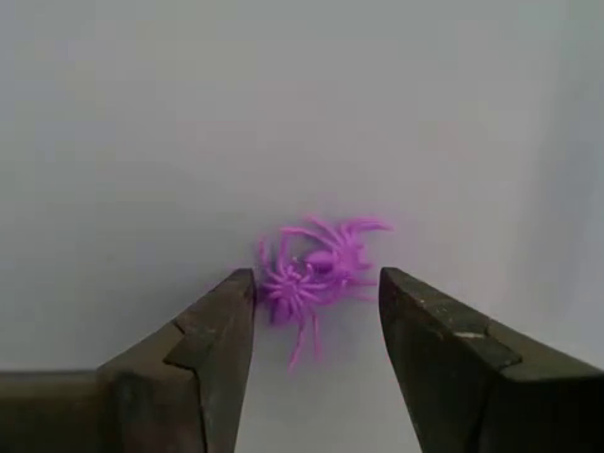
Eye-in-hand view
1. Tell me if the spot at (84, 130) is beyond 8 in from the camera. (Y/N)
N
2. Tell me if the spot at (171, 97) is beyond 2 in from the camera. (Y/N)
Y
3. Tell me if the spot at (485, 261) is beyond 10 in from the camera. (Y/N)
N
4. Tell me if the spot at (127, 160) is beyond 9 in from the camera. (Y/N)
N
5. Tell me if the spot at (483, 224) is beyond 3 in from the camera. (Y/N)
Y
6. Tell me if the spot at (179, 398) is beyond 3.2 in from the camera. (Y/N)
N
